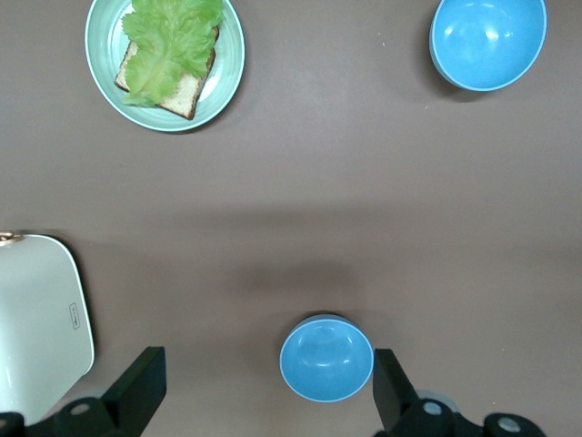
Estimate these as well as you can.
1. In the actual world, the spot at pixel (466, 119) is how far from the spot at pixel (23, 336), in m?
approximately 0.616 meters
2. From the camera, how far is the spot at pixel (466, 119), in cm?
approximately 48.0 centimeters
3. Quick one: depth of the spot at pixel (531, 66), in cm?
approximately 42.8 centimeters
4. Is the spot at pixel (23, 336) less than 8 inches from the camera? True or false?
false
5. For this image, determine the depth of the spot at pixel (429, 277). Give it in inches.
approximately 20.9 inches
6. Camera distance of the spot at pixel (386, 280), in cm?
approximately 53.3 centimeters
